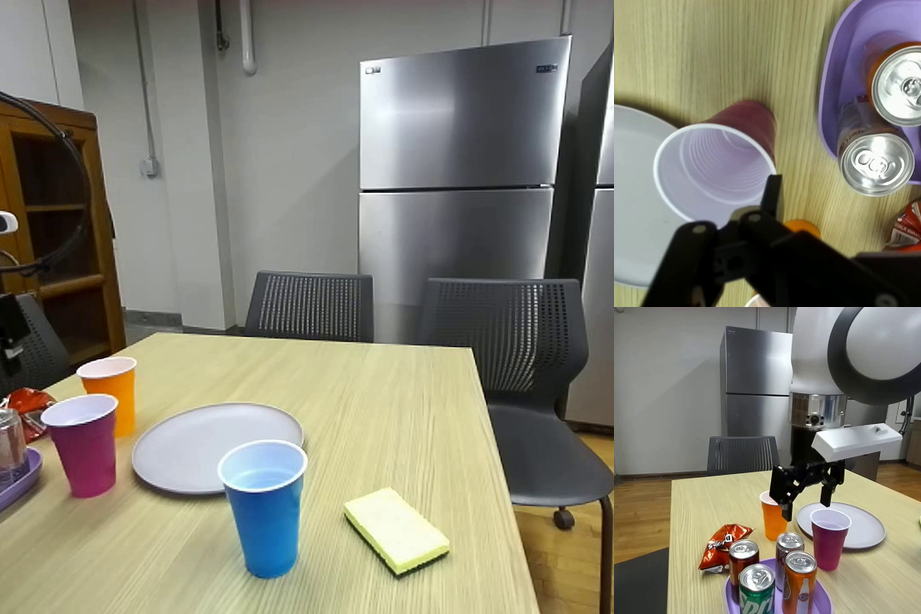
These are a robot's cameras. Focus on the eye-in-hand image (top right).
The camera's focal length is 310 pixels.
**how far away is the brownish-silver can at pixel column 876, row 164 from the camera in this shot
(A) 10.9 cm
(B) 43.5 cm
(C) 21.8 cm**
C

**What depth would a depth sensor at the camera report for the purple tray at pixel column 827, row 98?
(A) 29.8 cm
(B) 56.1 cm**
A

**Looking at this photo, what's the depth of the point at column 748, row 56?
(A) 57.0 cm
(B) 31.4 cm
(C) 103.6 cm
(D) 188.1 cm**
B

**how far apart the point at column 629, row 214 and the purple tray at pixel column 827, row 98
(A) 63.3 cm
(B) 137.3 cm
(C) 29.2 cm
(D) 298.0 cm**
C

